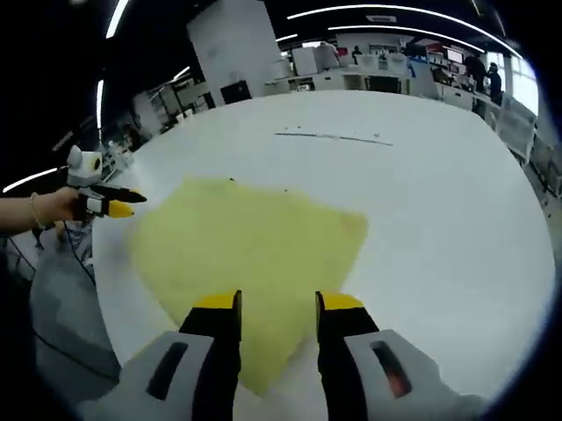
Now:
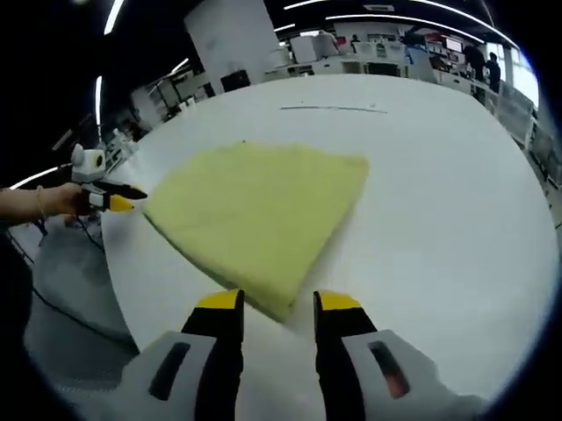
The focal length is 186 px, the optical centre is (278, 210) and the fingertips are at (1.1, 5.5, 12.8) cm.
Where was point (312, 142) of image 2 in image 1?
[305, 186]
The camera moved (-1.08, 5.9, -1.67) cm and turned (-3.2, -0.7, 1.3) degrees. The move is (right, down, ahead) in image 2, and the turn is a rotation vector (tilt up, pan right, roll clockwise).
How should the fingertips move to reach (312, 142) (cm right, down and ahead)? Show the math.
In image 1: (305, 186)
Lens distortion: too large to triangulate
Estimated depth ~ 28.8 cm
Right of the camera ~ 5.6 cm
Down from the camera ~ -11.1 cm
From the fingertips = (right, down, depth) - fingertips = (5.6, -11.1, 28.8) - (1.1, 5.5, 12.8) = (4.5, -16.6, 16.0) cm
Between the fingers? no
